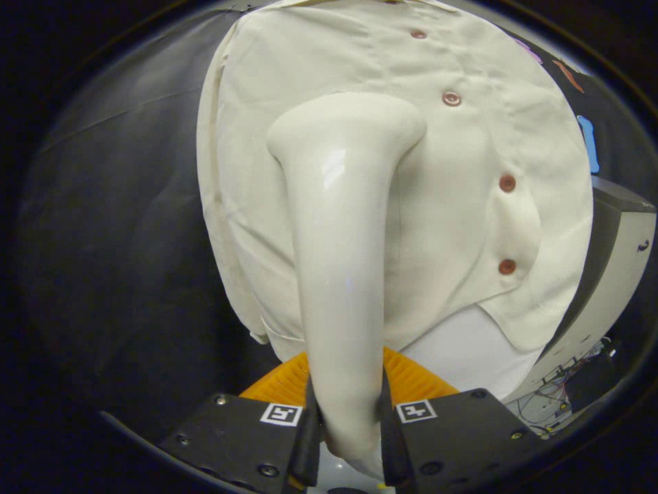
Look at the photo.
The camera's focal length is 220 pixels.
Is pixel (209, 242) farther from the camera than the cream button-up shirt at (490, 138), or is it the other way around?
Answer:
pixel (209, 242)
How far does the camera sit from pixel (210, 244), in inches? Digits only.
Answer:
12.1
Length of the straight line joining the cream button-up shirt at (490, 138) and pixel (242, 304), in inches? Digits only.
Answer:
11.4
